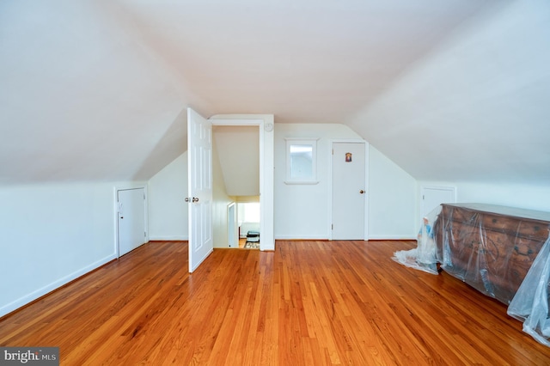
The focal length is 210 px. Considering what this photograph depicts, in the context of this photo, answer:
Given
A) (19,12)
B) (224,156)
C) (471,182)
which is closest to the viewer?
(19,12)

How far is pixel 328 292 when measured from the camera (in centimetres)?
212

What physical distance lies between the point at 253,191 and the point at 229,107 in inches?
94.4

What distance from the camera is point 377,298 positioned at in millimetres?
2018

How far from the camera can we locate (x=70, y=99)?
1523mm

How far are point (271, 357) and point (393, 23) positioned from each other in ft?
7.55

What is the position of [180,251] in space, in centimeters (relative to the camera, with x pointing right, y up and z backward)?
(-147, -107, -327)

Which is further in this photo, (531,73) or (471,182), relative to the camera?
(471,182)

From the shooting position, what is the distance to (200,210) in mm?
2844

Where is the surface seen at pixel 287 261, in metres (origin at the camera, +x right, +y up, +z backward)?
(0.17, -1.09, -2.89)

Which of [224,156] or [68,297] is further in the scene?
[224,156]

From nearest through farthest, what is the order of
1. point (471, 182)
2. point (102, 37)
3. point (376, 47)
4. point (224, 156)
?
point (102, 37) → point (376, 47) → point (471, 182) → point (224, 156)

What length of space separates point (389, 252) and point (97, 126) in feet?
13.1

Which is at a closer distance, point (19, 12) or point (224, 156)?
point (19, 12)

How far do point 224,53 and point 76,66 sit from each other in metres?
0.99

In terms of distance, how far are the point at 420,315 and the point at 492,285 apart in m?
0.83

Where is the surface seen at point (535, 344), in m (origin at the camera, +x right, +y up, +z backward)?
(1.83, -1.13, -1.46)

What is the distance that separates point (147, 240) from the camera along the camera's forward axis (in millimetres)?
3670

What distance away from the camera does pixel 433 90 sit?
191 cm

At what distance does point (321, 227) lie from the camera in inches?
150

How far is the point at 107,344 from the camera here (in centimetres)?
146

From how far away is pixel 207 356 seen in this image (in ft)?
4.51

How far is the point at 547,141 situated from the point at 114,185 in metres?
4.64
